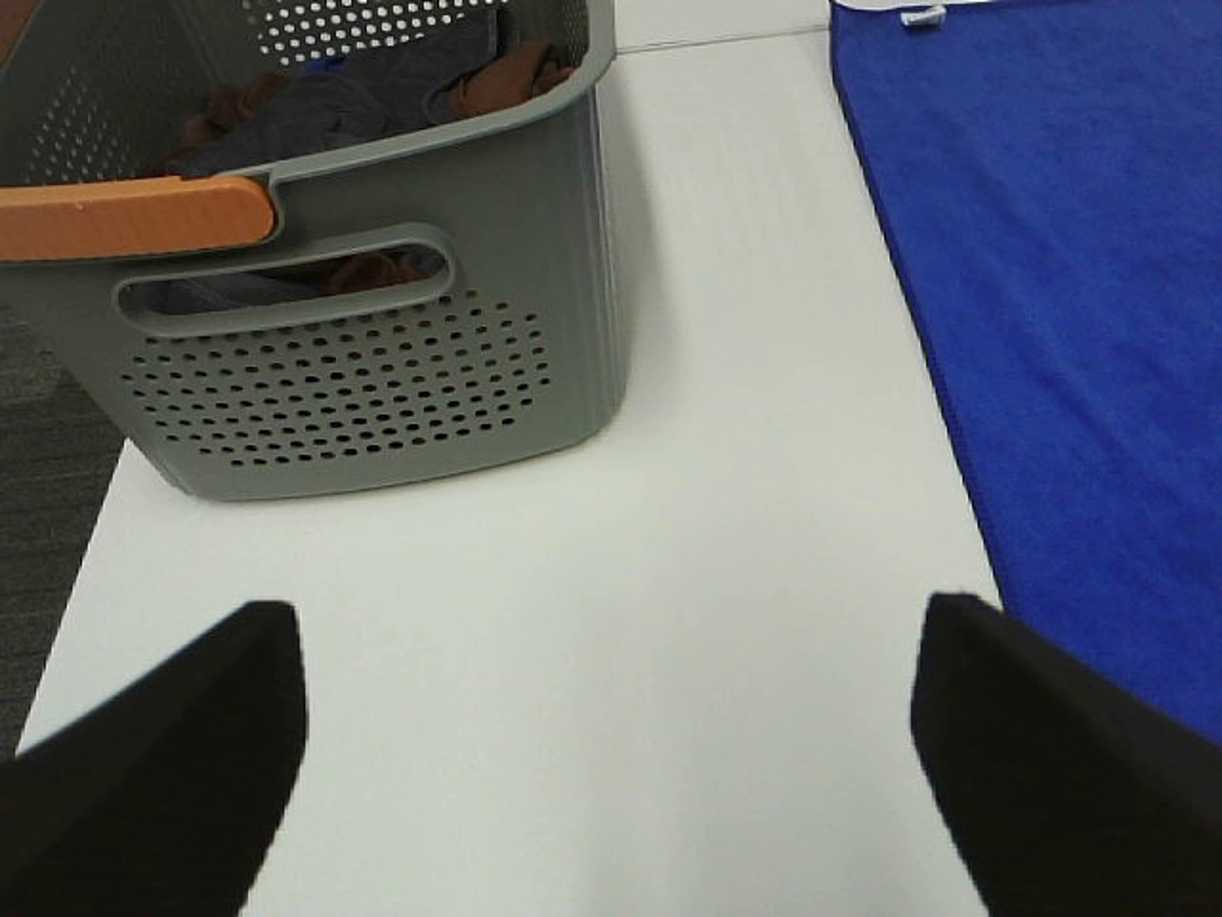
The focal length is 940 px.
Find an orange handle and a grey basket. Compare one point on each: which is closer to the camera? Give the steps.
Orange handle: at (146, 214), depth ~ 30.0 cm
Grey basket: at (485, 363), depth ~ 39.0 cm
Depths: 30.0 < 39.0
Closer: orange handle
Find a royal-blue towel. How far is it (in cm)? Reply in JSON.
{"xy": [1037, 138], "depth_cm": 58.0}
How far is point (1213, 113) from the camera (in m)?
0.580
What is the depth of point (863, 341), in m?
0.485
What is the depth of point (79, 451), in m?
1.405
